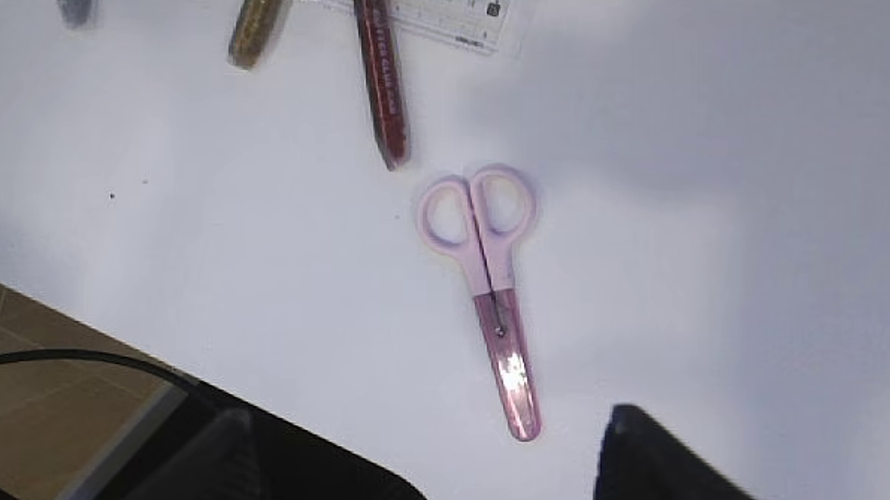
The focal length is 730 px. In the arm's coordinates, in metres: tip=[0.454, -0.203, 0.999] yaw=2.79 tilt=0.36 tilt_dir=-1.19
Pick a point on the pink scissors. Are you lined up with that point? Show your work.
Pink scissors: at (484, 250)
Going straight down, the gripper lands at: (528, 256)
Gap right in the picture ≈ -0.019 m
Gap up in the picture ≈ 0.003 m
Picture right, in the arm's axes = (cos(yaw), sin(yaw)) = (cos(2.79), sin(2.79)) = (-0.939, 0.344)
Picture up, in the arm's axes = (-sin(yaw), cos(yaw)) = (-0.344, -0.939)
Move = gap right × picture right + gap up × picture up = -0.019 × (-0.939, 0.344) + 0.003 × (-0.344, -0.939) = (0.017, -0.009) m
New position = tip + move = (0.454, -0.203) + (0.017, -0.009) = (0.471, -0.212) m
Length of the move = √(0.017² + (-0.009)²) = 0.019 m
Lined up (within 0.02 m)? 0.019 < 0.02, so yes
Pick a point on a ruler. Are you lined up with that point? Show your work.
Ruler: at (438, 0)
Going straight down, the gripper lands at: (528, 256)
Gap right in the picture ≈ -0.043 m
Gap up in the picture ≈ 0.111 m
Picture right, in the arm's axes = (cos(yaw), sin(yaw)) = (cos(2.79), sin(2.79)) = (-0.939, 0.344)
Picture up, in the arm's axes = (-sin(yaw), cos(yaw)) = (-0.344, -0.939)
Move = gap right × picture right + gap up × picture up = -0.043 × (-0.939, 0.344) + 0.111 × (-0.344, -0.939) = (0.002, -0.119) m
New position = tip + move = (0.454, -0.203) + (0.002, -0.119) = (0.456, -0.322) m
Length of the move = √(0.002² + (-0.119)²) = 0.119 m
Lined up (within 0.02 m)? 0.119 ≥ 0.02, so no
